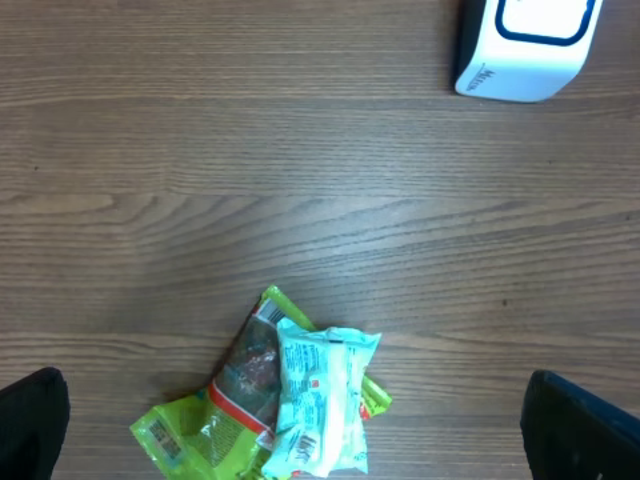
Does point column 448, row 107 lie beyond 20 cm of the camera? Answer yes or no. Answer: Yes
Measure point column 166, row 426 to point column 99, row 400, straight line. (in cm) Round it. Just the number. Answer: 8
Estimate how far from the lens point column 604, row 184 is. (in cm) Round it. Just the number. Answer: 42
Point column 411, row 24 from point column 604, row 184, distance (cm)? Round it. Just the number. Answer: 23
